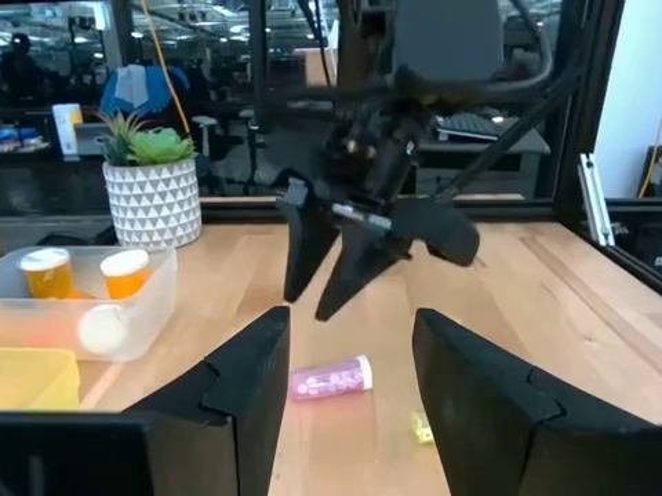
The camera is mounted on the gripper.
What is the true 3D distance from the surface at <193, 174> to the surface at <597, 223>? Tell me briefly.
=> Looks like 0.605 metres.
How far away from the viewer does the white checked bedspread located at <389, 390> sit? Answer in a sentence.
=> I don't see the white checked bedspread anywhere in the frame.
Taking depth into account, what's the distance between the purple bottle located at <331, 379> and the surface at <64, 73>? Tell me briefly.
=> 3.570 metres
